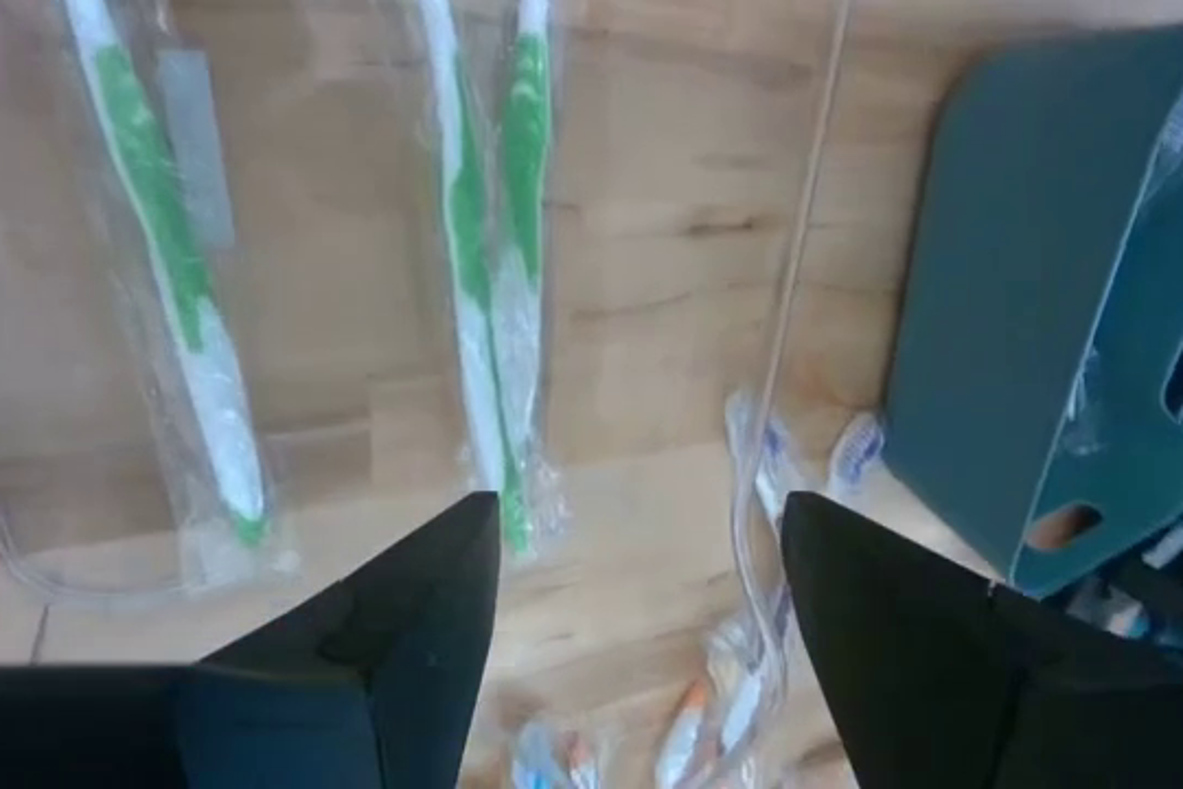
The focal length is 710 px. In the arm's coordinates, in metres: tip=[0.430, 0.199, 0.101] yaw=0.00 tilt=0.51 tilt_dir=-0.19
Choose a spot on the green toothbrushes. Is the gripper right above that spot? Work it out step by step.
Green toothbrushes: pixel (476, 242)
Going straight down, the gripper lands at: (439, 323)
Gap right in the image ~ 0.012 m
Gap up in the image ~ 0.022 m
Image right, in the arm's axes = (cos(yaw), sin(yaw)) = (cos(0.00), sin(0.00)) = (1.000, 0.000)
Image up, in the arm's axes = (-sin(yaw), cos(yaw)) = (0.000, 1.000)
Move = gap right * image right + gap up * image up = 0.012 * (1.000, 0.000) + 0.022 * (0.000, 1.000) = (0.012, 0.022) m
Target = tip + move = (0.430, 0.199) + (0.012, 0.022) = (0.442, 0.221) m
Length of the move = sqrt(0.012**2 + 0.022**2) = 0.025 m
Lined up (within 0.02 m)? 0.025 >= 0.02, so no
